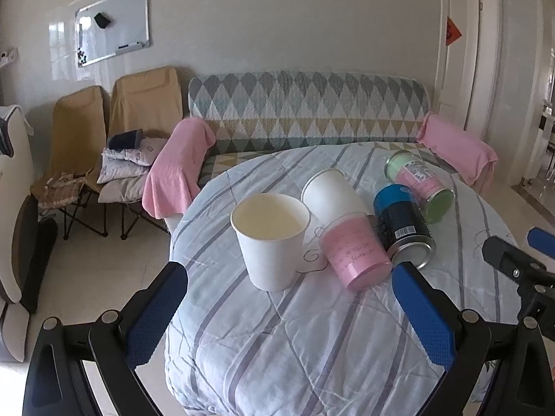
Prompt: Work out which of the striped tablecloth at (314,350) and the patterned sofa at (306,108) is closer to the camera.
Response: striped tablecloth

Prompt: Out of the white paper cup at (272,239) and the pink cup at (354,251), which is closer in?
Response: white paper cup

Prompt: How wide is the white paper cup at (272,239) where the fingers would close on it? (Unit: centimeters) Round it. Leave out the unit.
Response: 6

